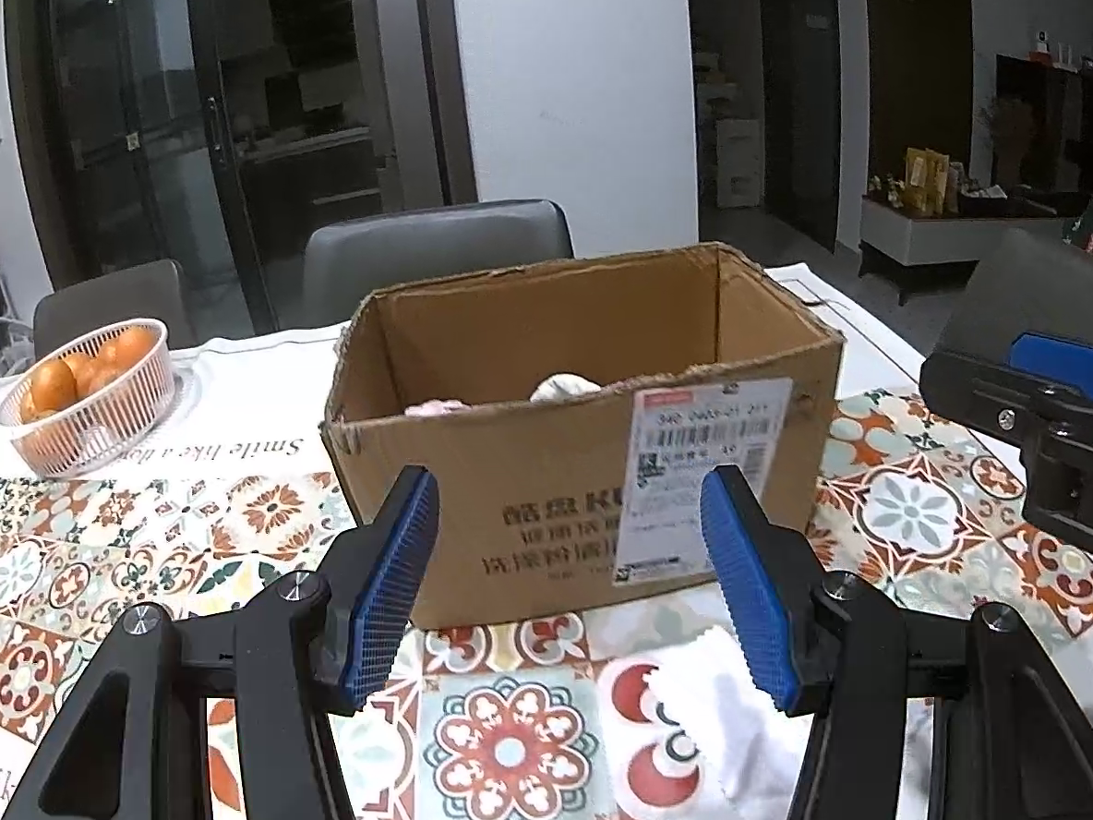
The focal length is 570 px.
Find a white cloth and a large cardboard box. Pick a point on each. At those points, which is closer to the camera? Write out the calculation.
White cloth: at (752, 748), depth ~ 19.6 cm
Large cardboard box: at (532, 481), depth ~ 23.7 cm
Compare the depths: 19.6 < 23.7
Closer to the camera: white cloth
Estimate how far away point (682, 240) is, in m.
1.55
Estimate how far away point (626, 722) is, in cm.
22.7
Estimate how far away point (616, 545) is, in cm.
26.6
